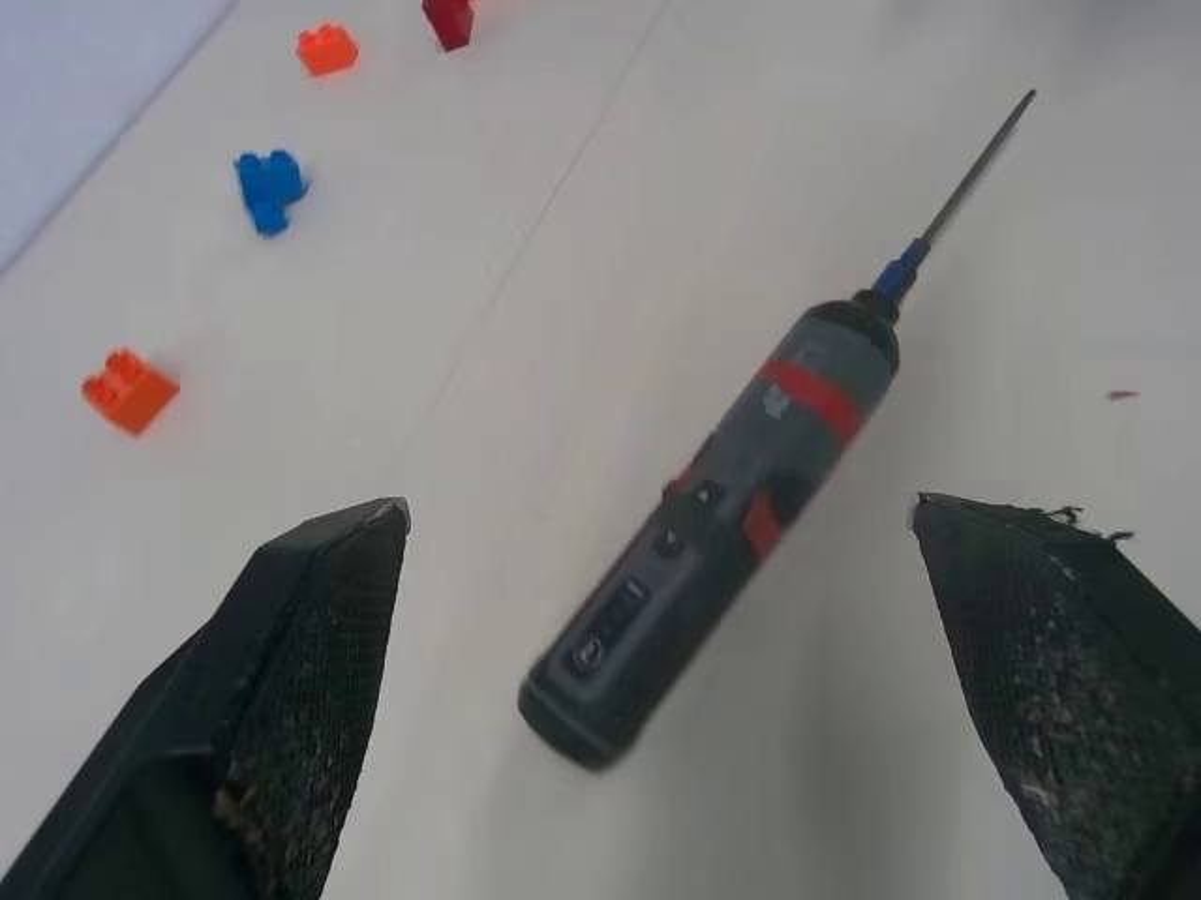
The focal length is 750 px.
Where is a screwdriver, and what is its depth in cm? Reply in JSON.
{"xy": [590, 694], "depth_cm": 18.8}
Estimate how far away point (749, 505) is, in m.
0.194
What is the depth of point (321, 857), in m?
0.072
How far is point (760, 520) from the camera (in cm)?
19.5
